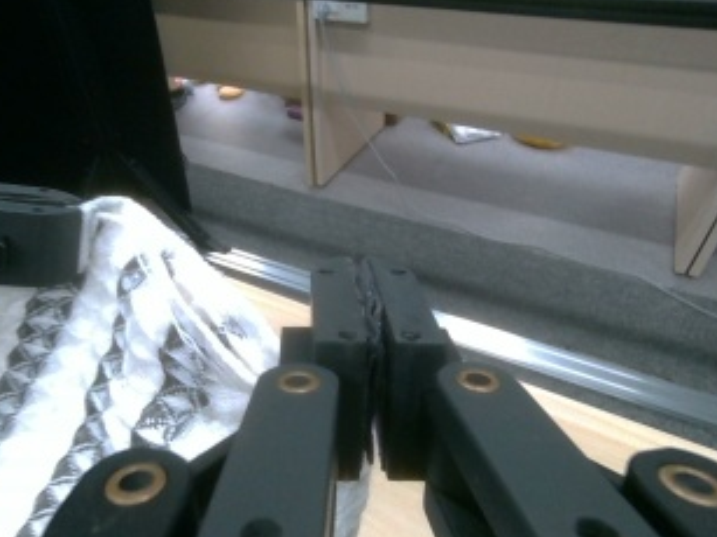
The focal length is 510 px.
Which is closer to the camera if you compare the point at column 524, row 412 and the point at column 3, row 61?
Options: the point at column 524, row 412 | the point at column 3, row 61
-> the point at column 524, row 412
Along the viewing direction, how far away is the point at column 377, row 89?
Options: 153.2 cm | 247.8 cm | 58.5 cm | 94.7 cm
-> 153.2 cm
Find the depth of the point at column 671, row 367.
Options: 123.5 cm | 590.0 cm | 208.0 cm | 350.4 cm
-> 123.5 cm
